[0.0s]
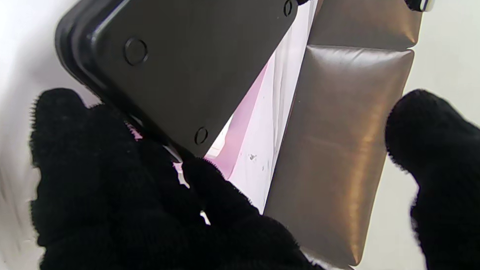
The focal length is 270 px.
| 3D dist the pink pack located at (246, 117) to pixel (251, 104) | 1.7 cm |
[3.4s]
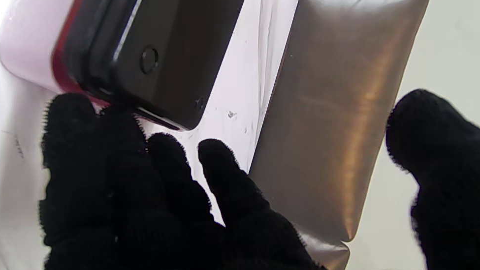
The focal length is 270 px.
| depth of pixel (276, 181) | 46.4 cm |
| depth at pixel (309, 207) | 43.6 cm |
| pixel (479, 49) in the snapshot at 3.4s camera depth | 37.0 cm |
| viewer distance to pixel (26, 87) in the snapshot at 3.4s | 15.3 cm |
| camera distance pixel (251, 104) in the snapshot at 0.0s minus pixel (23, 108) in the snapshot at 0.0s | 15.6 cm |
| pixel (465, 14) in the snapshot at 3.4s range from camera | 38.0 cm |
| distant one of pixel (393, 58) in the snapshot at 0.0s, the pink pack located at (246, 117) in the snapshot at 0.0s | Pixel (393, 58) in the snapshot at 0.0s |
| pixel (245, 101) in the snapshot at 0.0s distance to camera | 31.0 cm |
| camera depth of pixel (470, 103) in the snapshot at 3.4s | 37.1 cm |
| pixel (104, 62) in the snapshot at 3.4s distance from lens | 9.8 cm |
